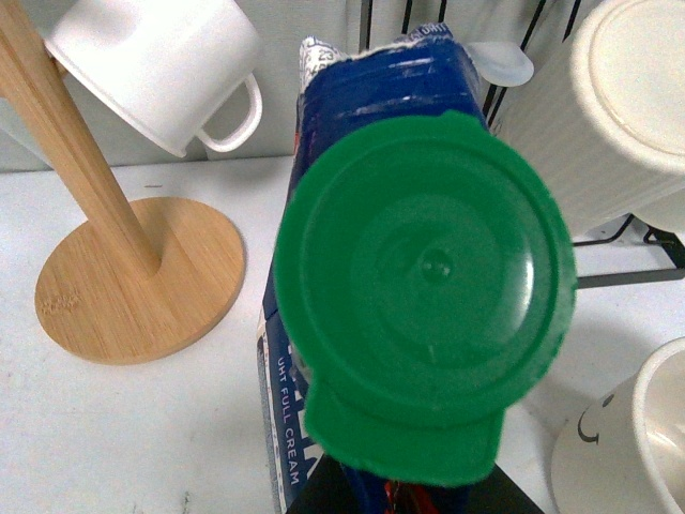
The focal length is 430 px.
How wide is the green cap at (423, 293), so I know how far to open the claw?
38 millimeters.
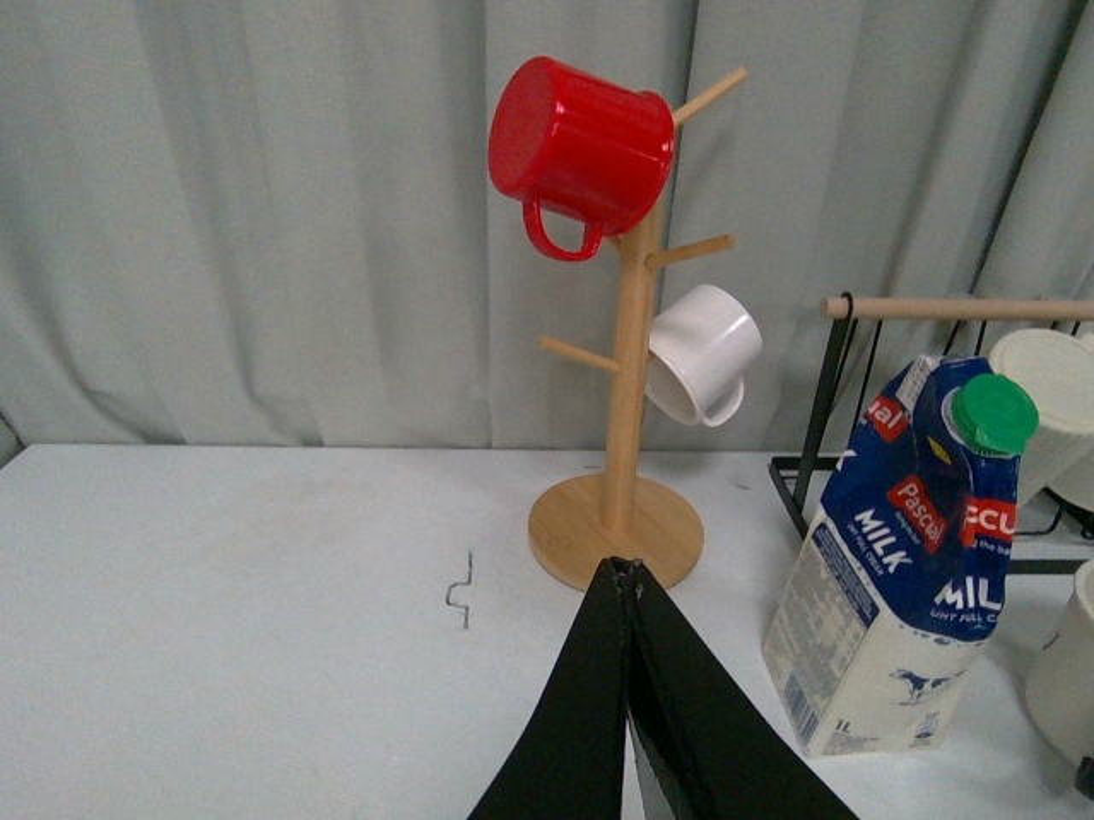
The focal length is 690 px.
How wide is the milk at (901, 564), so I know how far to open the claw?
97 millimeters.
